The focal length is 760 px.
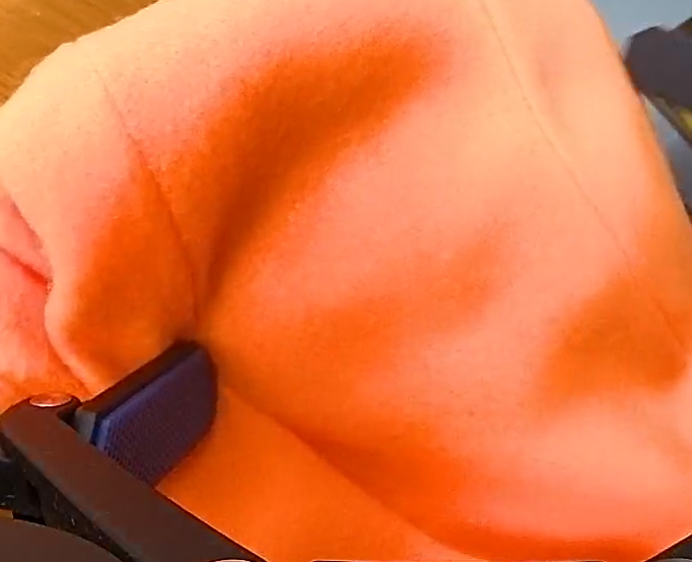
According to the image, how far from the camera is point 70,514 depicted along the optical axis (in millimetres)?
81

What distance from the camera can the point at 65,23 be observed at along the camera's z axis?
19.6 centimetres

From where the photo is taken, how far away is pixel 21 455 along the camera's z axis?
0.087m

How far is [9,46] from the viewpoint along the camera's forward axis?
0.177m
